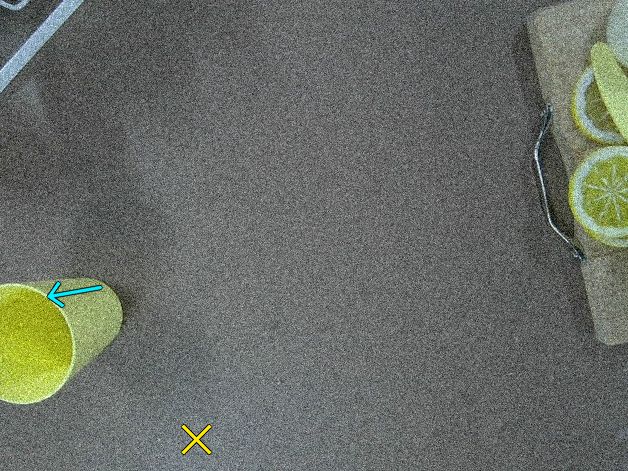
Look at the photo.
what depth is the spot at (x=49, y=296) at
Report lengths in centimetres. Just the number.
27.9
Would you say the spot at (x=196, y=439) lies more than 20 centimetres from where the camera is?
yes
